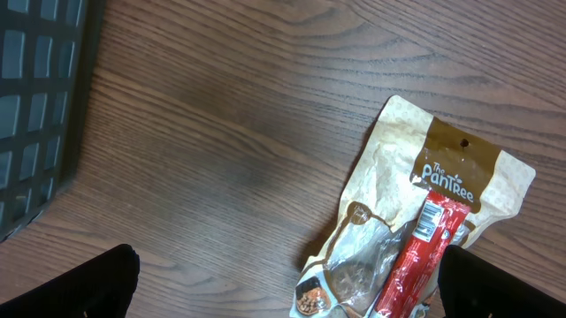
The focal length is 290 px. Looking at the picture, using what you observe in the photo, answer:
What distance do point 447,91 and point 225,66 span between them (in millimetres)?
194

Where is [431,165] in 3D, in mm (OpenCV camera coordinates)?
(127, 5, 248)

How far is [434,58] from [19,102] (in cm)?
30.2

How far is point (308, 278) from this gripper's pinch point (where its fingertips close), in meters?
0.197

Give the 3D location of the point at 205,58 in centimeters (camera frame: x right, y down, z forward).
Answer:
(-6.8, -8.8, 24.7)

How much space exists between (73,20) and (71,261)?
0.801 feet

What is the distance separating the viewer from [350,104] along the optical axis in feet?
0.834

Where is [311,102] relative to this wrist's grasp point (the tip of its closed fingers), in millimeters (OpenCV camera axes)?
(25, -85, 159)

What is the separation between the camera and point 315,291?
0.896ft

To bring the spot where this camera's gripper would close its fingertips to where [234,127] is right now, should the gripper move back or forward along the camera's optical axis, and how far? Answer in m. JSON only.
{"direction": "forward", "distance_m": 0.167}

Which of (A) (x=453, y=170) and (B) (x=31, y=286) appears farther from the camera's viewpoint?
(B) (x=31, y=286)

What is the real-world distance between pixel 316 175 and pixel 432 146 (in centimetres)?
10.5

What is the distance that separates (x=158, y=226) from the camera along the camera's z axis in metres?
0.289

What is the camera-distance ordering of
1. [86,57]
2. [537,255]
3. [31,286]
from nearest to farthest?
[86,57] → [537,255] → [31,286]

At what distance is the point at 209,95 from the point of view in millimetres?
255

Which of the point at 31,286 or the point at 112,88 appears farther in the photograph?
the point at 31,286

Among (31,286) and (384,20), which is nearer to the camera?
(384,20)

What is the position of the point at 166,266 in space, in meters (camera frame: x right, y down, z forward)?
(-0.124, 0.112, 0.301)

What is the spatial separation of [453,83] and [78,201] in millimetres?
371

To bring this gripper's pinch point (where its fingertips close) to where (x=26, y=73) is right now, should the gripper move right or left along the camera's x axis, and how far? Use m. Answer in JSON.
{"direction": "left", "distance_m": 0.155}

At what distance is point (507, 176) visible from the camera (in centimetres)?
25.9

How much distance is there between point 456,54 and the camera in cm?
24.1

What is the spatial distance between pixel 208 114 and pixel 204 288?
186 mm

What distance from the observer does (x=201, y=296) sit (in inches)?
12.18

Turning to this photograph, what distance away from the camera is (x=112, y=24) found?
242 mm

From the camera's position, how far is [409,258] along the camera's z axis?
0.256m

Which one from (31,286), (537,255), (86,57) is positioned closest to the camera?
(86,57)
